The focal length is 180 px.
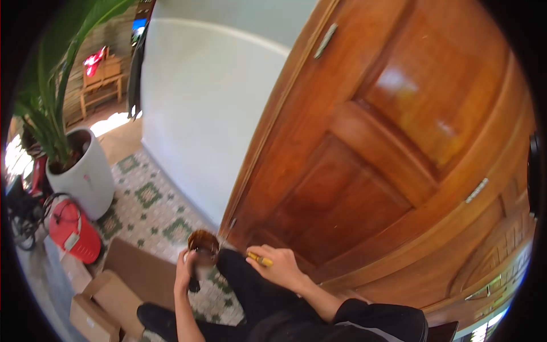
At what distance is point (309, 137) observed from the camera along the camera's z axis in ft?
1.584

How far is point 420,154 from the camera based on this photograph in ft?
1.110

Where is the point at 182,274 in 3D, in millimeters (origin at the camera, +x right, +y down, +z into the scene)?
(-278, 303, 414)

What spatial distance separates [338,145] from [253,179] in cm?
35.9

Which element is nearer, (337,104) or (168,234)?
(337,104)

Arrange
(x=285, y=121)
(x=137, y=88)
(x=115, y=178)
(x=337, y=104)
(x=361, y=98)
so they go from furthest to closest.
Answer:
1. (x=115, y=178)
2. (x=137, y=88)
3. (x=285, y=121)
4. (x=337, y=104)
5. (x=361, y=98)

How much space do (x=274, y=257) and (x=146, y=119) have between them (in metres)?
1.272

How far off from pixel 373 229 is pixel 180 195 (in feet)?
4.035

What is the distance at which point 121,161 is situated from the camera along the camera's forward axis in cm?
110.2

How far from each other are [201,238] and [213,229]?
580 mm

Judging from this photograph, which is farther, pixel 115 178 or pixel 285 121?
pixel 115 178

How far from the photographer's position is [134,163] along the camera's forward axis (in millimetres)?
1186

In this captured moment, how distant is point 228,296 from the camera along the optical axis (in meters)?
0.846

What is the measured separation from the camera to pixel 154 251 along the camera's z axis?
33.04 inches

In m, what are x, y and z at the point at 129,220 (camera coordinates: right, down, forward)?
(-0.988, 0.312, 0.849)

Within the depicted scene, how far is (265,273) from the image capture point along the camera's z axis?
38.0cm

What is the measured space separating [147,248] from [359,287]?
1291 mm

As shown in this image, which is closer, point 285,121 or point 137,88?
point 285,121

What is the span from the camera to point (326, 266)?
0.746 metres

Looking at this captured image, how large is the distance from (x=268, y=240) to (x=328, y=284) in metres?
0.426

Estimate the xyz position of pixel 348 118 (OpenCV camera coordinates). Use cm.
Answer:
(19.2, -14.5, 40.7)

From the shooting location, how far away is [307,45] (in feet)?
1.128

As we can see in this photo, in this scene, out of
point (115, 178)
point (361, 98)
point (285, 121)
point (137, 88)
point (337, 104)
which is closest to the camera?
point (361, 98)
